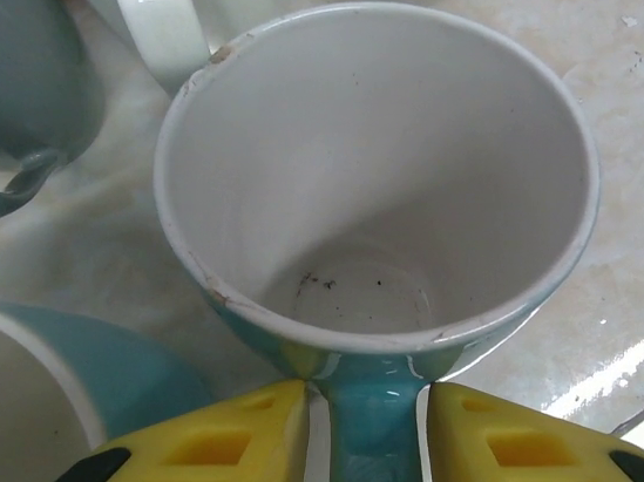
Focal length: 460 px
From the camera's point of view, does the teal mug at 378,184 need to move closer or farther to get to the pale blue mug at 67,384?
closer
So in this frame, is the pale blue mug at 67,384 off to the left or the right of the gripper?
left
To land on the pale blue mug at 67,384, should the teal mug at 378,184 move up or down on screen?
down
